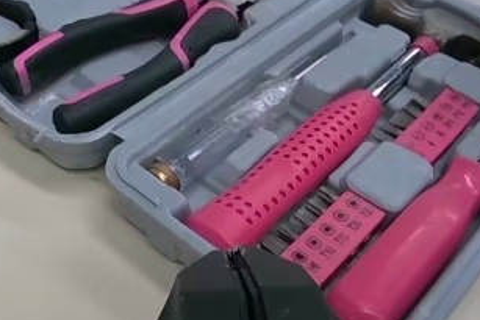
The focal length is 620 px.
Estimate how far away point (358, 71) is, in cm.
25.6
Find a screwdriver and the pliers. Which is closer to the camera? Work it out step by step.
Screwdriver: at (236, 220), depth ~ 19.8 cm
Pliers: at (191, 17), depth ~ 27.0 cm
Compare the depths: 19.8 < 27.0
Closer: screwdriver
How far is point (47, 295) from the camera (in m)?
0.199
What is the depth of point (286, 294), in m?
0.075
